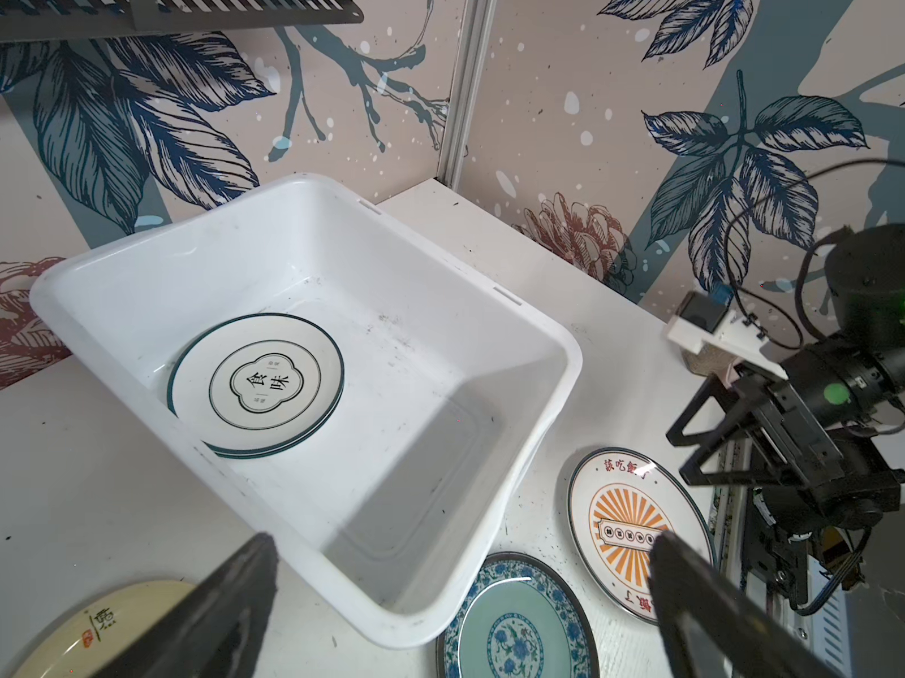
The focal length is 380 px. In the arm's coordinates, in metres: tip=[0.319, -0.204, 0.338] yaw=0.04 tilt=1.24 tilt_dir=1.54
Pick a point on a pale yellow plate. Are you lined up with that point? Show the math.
Pale yellow plate: pixel (104, 627)
Where the gripper would land, going straight down: (398, 653)
Error right in the image ≈ -0.222 m
Error up in the image ≈ 0.027 m
Image right, in the arm's axes = (cos(yaw), sin(yaw)) = (cos(0.04), sin(0.04)) = (0.999, 0.040)
Image up, in the arm's axes = (-sin(yaw), cos(yaw)) = (-0.040, 0.999)
Move = error right × image right + error up × image up = -0.222 × (0.999, 0.040) + 0.027 × (-0.040, 0.999) = (-0.223, 0.018) m
Goal = tip + move = (0.319, -0.204) + (-0.223, 0.018) = (0.096, -0.186) m
Distance to move = √((-0.223)² + 0.018²) = 0.224 m
Lined up (within 0.02 m)? 0.224 ≥ 0.02, so no
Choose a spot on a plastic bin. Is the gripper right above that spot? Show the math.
Plastic bin: pixel (379, 504)
Where the gripper would land, going straight down: (398, 653)
Error right in the image ≈ -0.022 m
Error up in the image ≈ 0.131 m
Image right, in the arm's axes = (cos(yaw), sin(yaw)) = (cos(0.04), sin(0.04)) = (0.999, 0.040)
Image up, in the arm's axes = (-sin(yaw), cos(yaw)) = (-0.040, 0.999)
Move = error right × image right + error up × image up = -0.022 × (0.999, 0.040) + 0.131 × (-0.040, 0.999) = (-0.027, 0.130) m
Goal = tip + move = (0.319, -0.204) + (-0.027, 0.130) = (0.292, -0.074) m
Distance to move = √((-0.027)² + 0.130²) = 0.133 m
Lined up (within 0.02 m)? 0.133 ≥ 0.02, so no
